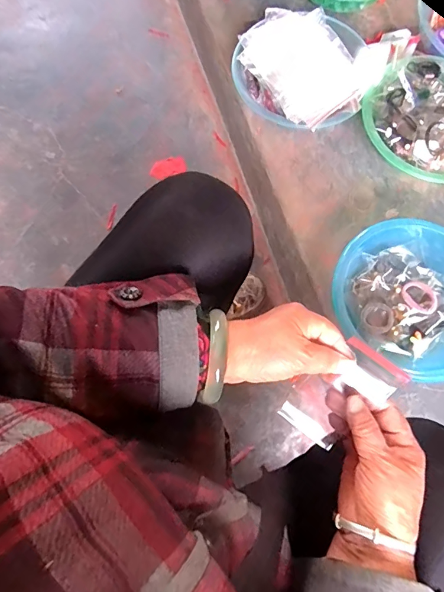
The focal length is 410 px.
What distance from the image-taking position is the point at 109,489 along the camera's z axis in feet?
0.732

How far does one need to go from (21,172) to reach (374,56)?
0.759 meters

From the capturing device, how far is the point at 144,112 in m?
0.937

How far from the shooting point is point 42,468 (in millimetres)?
209

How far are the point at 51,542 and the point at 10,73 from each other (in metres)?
1.073

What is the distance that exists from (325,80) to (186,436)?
55.4cm

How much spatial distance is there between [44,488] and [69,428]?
4.1 centimetres

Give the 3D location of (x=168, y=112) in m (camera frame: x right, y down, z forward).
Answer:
(-0.127, -0.439, 0.936)

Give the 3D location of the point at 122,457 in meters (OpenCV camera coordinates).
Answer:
(-0.056, 0.090, 0.245)

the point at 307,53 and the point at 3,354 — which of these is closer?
the point at 3,354

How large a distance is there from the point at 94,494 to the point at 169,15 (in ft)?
3.673

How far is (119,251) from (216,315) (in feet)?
0.373

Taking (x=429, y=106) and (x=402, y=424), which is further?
(x=429, y=106)

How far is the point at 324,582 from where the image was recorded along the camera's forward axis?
33.2 cm

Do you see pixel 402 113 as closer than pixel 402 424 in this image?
No

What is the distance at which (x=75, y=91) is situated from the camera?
0.928 meters

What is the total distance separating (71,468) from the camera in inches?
8.59

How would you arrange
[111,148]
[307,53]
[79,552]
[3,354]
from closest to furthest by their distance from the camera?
[79,552] < [3,354] < [307,53] < [111,148]

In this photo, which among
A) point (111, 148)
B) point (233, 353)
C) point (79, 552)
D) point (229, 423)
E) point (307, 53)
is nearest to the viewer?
point (79, 552)

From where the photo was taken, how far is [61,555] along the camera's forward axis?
0.189 meters

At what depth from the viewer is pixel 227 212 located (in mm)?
362

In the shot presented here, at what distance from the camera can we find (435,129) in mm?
611

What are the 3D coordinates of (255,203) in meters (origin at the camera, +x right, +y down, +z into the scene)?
(0.071, -0.197, 0.842)
